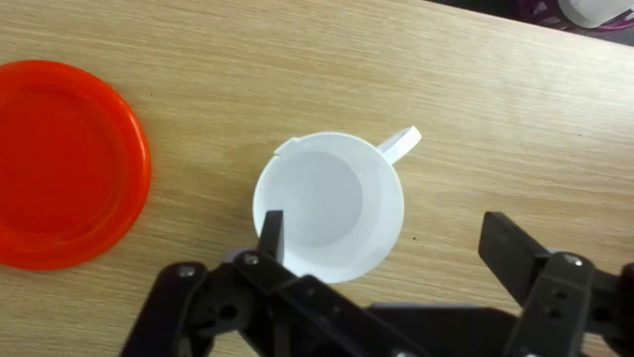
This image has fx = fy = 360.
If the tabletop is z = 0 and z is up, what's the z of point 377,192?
Measured up from the tabletop, point 377,192 is at 8.1 centimeters.
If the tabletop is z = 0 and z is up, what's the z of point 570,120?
Point 570,120 is 0.0 centimeters above the tabletop.
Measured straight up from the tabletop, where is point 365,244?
Relative to the tabletop, the height of point 365,244 is 8.0 centimeters.
